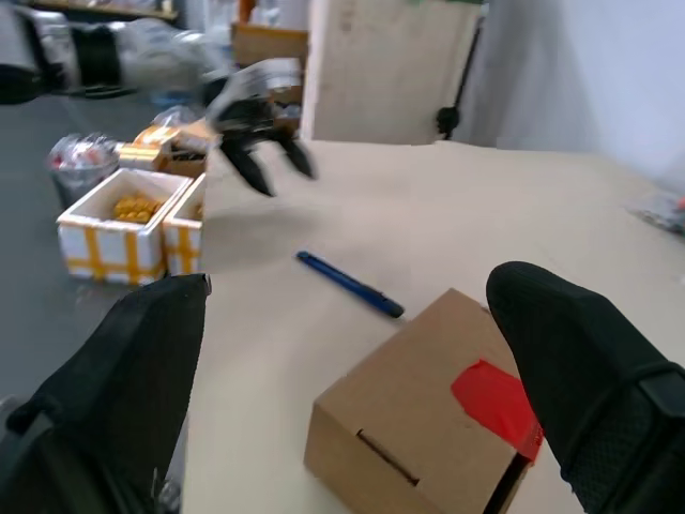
Quick one: depth of pixel (377, 492)? 7.9 inches
Check whether the distance from the camera to pixel (349, 70) exceeds 20 inches. yes
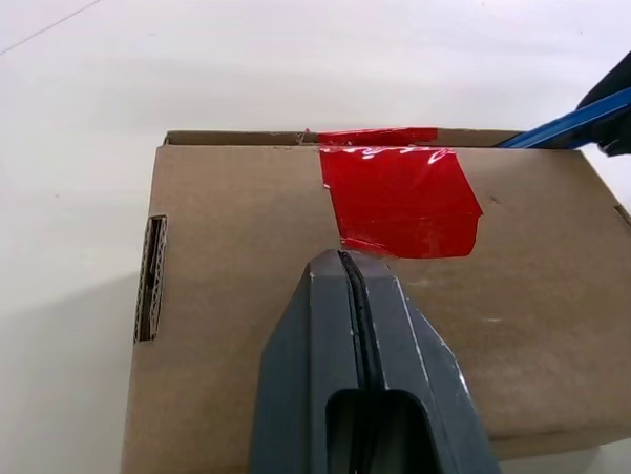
Quick one: depth of pixel (535, 219)? 4.8 inches
Check whether the distance from the camera to pixel (469, 362) exceeds 1.5 inches. yes
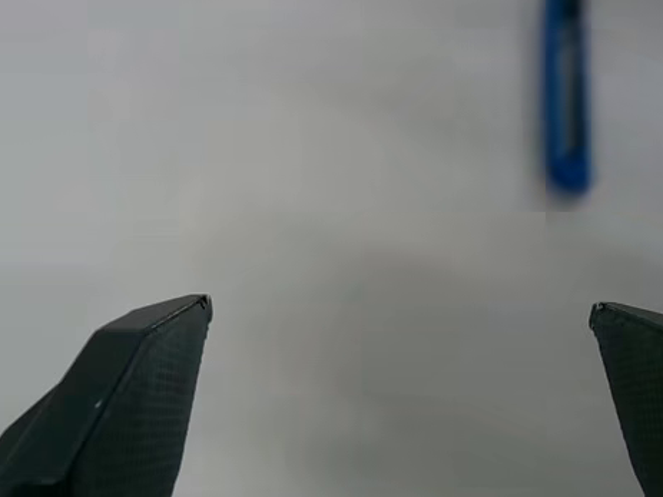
Quick one: depth of pixel (564, 98)? 7.1 inches
Check whether the distance from the camera to pixel (191, 368) exceeds 2 inches. yes
